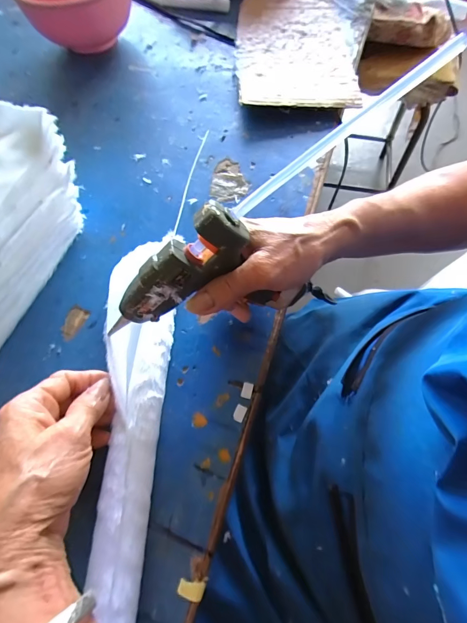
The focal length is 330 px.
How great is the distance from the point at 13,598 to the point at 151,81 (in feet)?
1.696

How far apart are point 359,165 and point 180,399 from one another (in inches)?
49.72

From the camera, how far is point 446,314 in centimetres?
26.5

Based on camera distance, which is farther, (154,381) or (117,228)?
(117,228)

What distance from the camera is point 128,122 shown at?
1.333 ft

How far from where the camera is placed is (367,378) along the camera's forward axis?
0.287 metres

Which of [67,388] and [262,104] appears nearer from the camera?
[67,388]

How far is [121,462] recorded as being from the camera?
0.239m

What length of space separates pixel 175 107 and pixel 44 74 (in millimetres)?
203

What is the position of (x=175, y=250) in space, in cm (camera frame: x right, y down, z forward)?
(-3.8, -4.0, 21.8)

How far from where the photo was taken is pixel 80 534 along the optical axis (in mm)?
229

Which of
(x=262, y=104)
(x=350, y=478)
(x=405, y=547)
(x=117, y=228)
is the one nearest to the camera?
(x=405, y=547)

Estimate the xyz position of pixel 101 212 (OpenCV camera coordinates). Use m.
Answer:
(-0.141, -0.106, 0.355)

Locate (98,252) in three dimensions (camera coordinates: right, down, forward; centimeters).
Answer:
(-13.4, -5.9, 33.2)

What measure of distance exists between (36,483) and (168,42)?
1.825 feet

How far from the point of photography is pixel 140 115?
41.2 cm

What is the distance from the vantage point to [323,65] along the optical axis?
0.415m

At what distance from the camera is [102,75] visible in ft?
1.461

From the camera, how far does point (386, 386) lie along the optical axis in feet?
0.836

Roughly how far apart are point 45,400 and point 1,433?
3.0 cm

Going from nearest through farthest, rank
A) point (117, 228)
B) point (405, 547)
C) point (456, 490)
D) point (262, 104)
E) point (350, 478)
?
point (456, 490) → point (405, 547) → point (350, 478) → point (117, 228) → point (262, 104)

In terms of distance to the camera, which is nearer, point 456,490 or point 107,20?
point 456,490

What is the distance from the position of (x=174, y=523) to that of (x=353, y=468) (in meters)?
0.137
